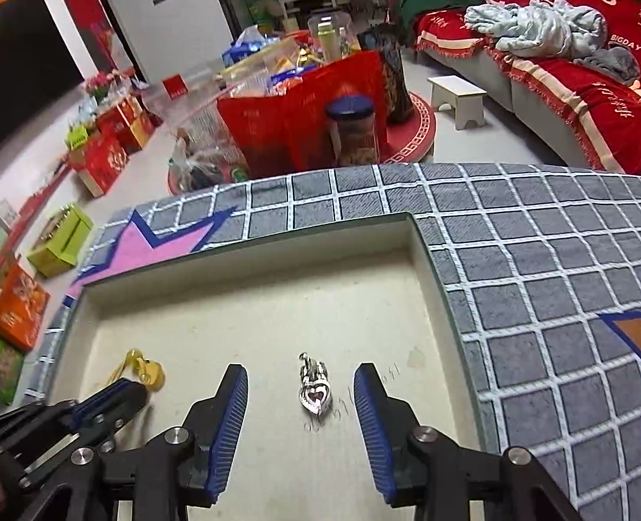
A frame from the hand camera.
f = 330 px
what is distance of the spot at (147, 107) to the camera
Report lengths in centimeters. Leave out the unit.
66.4

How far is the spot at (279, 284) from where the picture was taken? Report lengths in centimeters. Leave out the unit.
23.8

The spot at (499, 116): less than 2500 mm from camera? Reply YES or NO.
YES

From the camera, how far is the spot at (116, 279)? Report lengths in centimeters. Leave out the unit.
24.1

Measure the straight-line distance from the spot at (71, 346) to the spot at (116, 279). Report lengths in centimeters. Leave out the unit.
7.4

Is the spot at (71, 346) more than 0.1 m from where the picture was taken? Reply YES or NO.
YES

